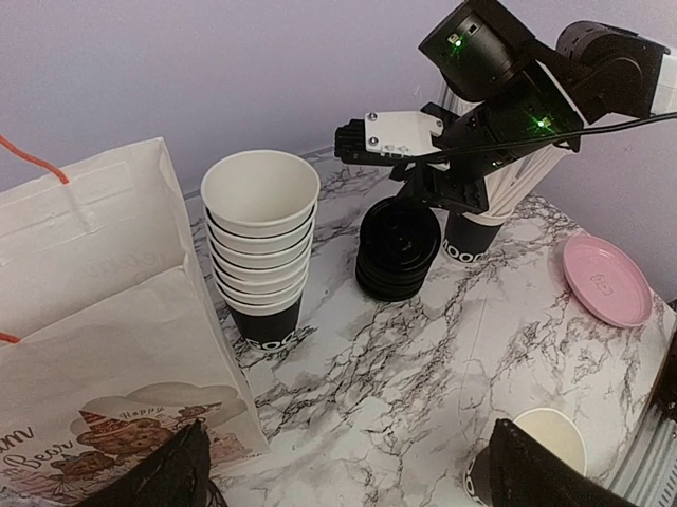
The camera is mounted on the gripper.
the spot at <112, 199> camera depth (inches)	7.3
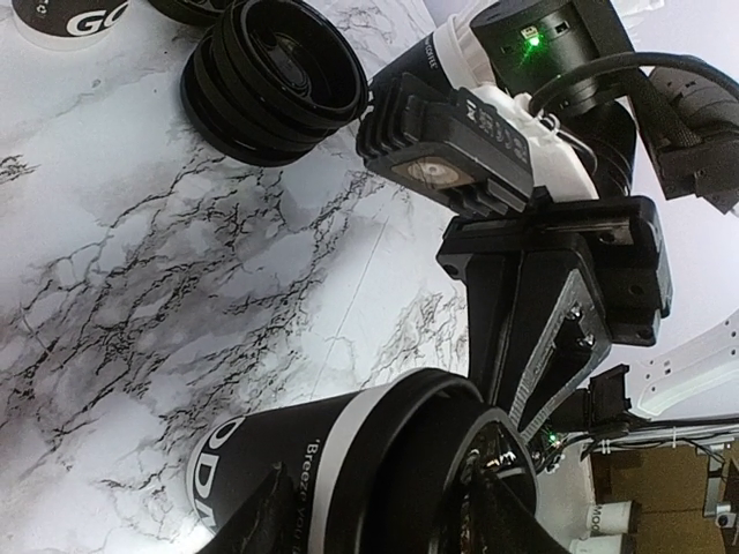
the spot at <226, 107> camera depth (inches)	6.1
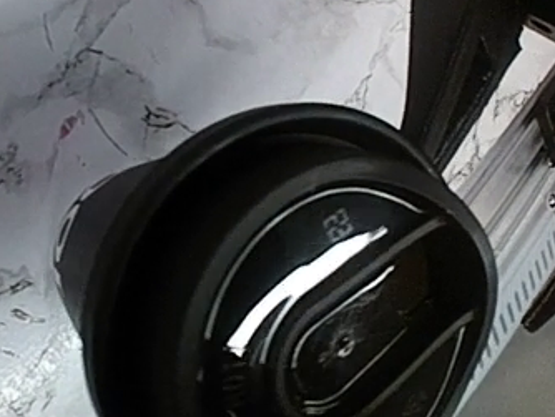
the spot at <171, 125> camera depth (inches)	8.4
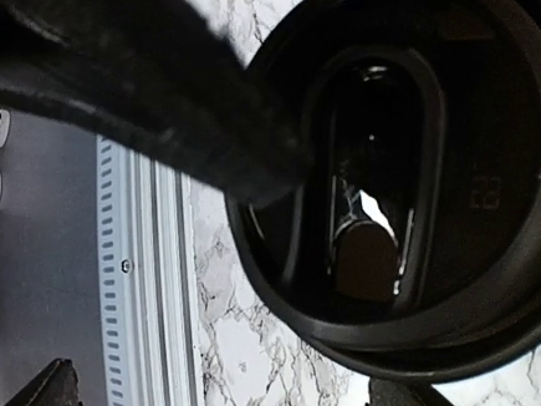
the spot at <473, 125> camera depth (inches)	2.6
